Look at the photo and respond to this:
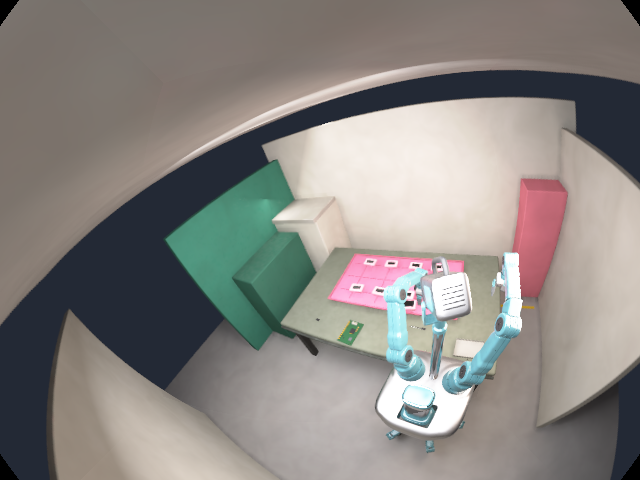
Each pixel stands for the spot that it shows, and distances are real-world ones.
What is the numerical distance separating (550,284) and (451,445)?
1.79 metres

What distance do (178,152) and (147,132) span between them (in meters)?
0.49

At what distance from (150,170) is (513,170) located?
2.54m

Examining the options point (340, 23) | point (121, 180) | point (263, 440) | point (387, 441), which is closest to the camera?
point (340, 23)

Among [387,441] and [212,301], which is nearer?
[387,441]

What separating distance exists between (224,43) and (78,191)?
0.26 meters

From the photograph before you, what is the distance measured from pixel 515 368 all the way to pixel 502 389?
255mm

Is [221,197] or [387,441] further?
[221,197]

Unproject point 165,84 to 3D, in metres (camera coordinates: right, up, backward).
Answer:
(-0.096, 0.097, -0.098)

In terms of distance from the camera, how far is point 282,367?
8.001 ft

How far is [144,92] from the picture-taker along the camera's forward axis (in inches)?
3.53

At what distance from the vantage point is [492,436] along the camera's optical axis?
1030 millimetres

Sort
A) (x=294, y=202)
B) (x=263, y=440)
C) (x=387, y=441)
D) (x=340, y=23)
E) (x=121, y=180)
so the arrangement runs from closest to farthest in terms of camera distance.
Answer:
(x=340, y=23), (x=121, y=180), (x=387, y=441), (x=263, y=440), (x=294, y=202)

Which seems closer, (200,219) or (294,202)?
(200,219)

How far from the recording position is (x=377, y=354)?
1545 millimetres

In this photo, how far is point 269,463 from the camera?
4.780ft

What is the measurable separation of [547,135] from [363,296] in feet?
7.48

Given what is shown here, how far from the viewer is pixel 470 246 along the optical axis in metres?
2.27

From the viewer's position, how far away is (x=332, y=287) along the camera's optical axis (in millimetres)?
2301

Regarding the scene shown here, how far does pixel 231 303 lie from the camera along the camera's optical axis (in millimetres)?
2430

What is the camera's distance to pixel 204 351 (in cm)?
298.4

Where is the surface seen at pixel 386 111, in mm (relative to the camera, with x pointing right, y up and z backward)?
(624, 1206, -1888)

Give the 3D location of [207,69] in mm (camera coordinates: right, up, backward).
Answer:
(-76, 115, -113)
